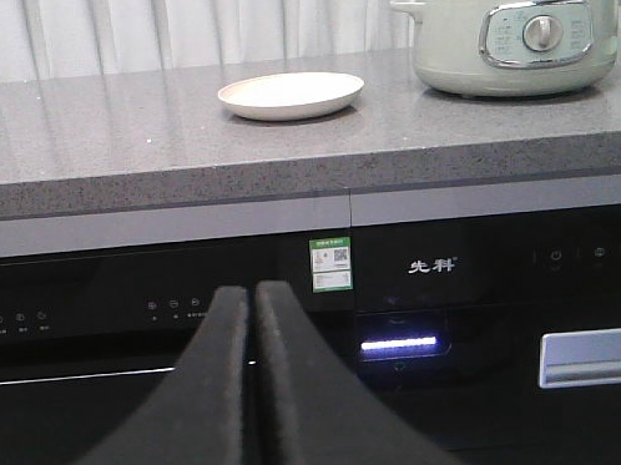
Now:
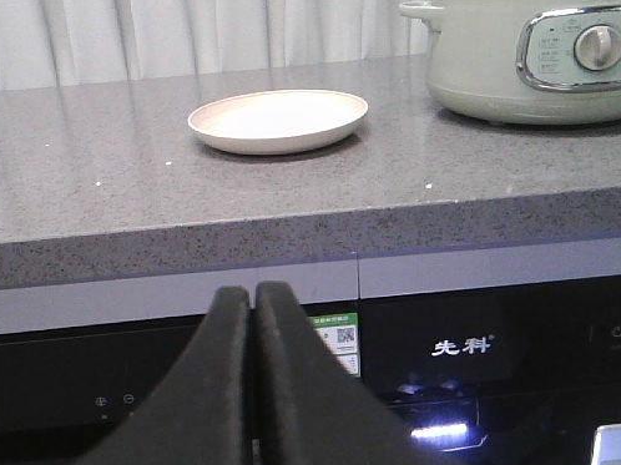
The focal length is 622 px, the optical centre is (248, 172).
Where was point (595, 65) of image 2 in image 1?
[539, 47]
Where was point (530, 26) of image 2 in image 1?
[489, 17]
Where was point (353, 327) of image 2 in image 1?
[346, 248]
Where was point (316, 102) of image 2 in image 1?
[322, 83]
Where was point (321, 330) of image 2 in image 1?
[322, 252]
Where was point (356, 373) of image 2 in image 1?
[349, 286]
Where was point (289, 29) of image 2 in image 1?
[303, 25]
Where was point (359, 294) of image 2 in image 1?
[351, 223]
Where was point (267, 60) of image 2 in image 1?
[283, 52]
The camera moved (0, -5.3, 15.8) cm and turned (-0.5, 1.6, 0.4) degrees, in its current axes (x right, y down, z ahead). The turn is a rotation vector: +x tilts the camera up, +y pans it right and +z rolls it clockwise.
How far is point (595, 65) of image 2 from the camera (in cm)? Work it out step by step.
Match in image 1: (539, 47)
Lens distortion: small
Without the rotation = (539, 47) rotated by (0.5, -1.6, -0.4) degrees = (518, 41)
Parallax in x = 518 − 595 = -77 px
Pixels from centre = 518 − 248 = 270 px
Depth = (focal length × move right − pixels from centre × move ahead) / parallax = (622 × 0 − 270 × 15.8) / (-77) = (0 − 4266) / (-77) = -4266 / (-77) = 55.4 cm
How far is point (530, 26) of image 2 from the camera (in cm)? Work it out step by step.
Match in image 1: (489, 17)
Lens distortion: small
Without the rotation = (489, 17) rotated by (0.5, -1.6, -0.4) degrees = (469, 11)
Parallax in x = 469 − 530 = -61 px
Pixels from centre = 469 − 248 = 221 px
Depth = (focal length × move right − pixels from centre × move ahead) / parallax = (622 × 0 − 221 × 15.8) / (-61) = (0 − 3491.8) / (-61) = -3491.8 / (-61) = 57.2 cm
